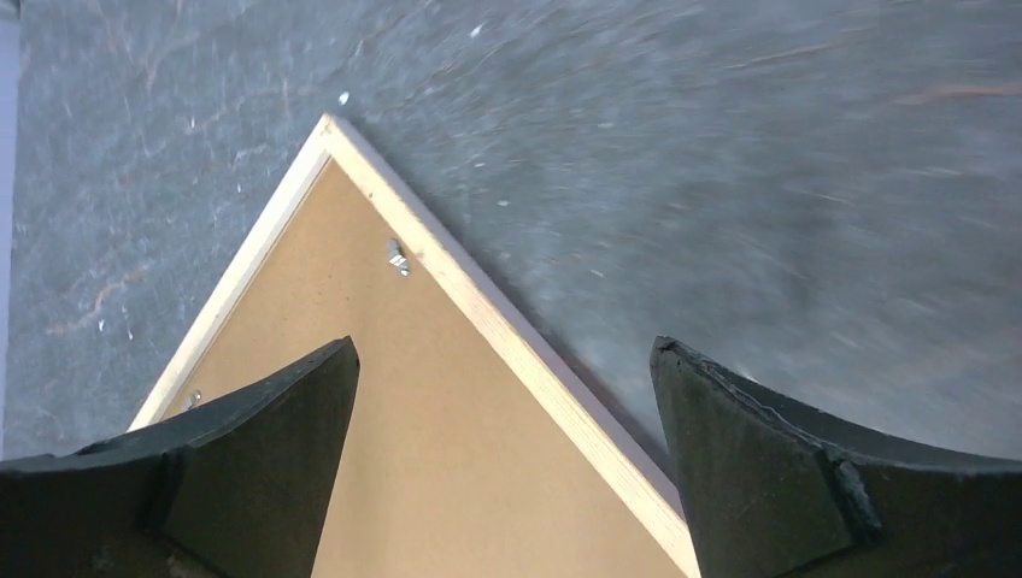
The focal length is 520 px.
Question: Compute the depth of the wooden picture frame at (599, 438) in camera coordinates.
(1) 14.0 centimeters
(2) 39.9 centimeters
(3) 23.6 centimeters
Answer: (3)

